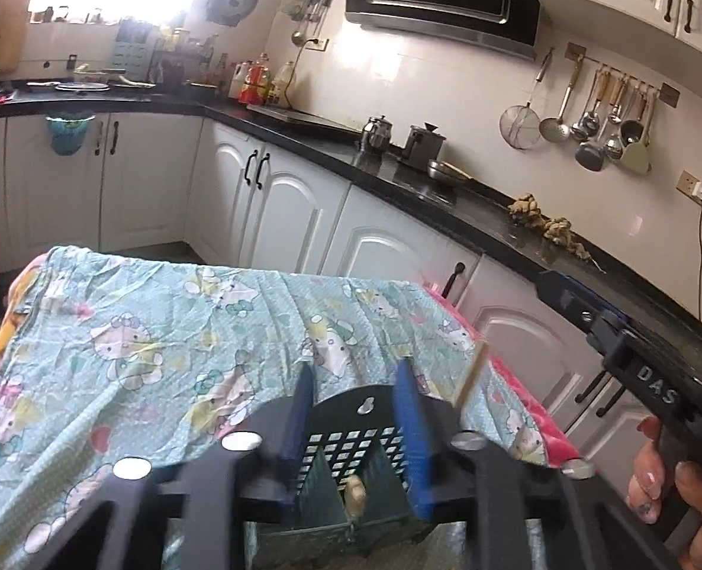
Prompt: How far is the dark green perforated utensil holder at (351,478) from me, looking through this camera?
Response: 10.7 inches

Prompt: Give me the range from the camera to point (340,240).
Response: 39.2 inches

Prompt: Depth of point (550,335) from the viewer?
Response: 26.7 inches

Prompt: How far is the Hello Kitty cloth at (127,361) from me, looking through this camera?
Response: 14.2 inches

Prompt: does point (477,36) sit closer to the lens than point (128,369) does
(Y/N)
Response: N

Prompt: Depth to point (430,235), please.
Response: 32.2 inches

